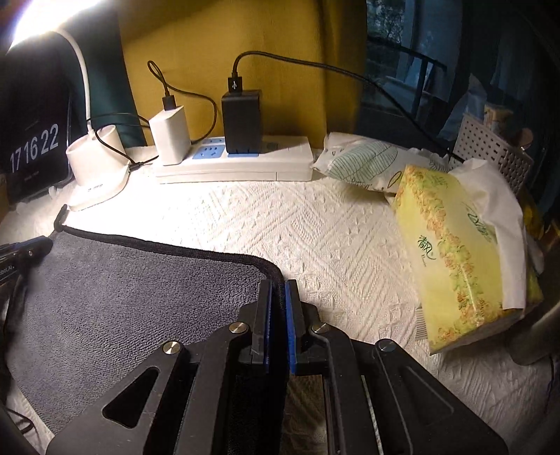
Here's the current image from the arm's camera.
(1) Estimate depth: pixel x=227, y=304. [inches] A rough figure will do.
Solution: 5 inches
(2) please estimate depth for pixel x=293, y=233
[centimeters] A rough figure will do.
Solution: 18 centimeters
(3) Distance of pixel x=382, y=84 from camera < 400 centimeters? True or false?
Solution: true
